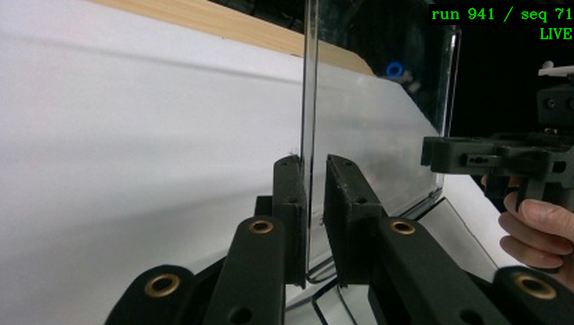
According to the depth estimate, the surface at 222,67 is 23.1 cm from the camera.
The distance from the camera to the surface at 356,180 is 9.1 cm.
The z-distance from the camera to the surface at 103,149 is 13.4 cm.
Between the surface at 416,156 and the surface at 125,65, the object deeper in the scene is the surface at 416,156.
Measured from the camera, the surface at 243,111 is 21.4 cm away.
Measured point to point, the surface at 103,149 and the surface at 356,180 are 11.5 cm apart.
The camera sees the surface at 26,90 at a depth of 12.9 cm.
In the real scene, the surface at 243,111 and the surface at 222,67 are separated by 4.6 cm, point to point.
